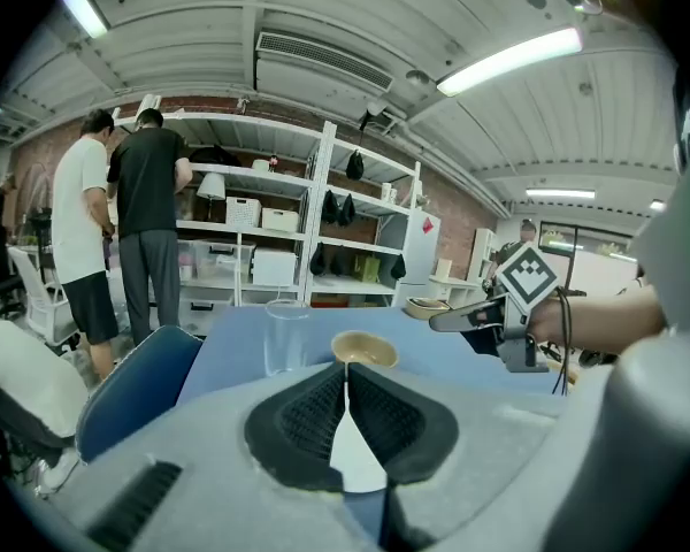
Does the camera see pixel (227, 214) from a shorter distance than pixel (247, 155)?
Yes.

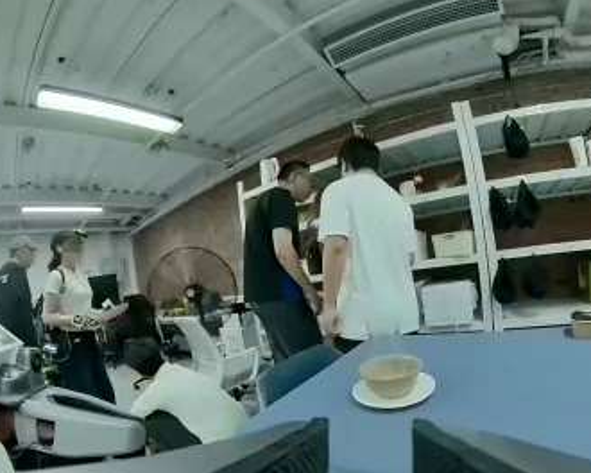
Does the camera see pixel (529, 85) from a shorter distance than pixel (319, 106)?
Yes.

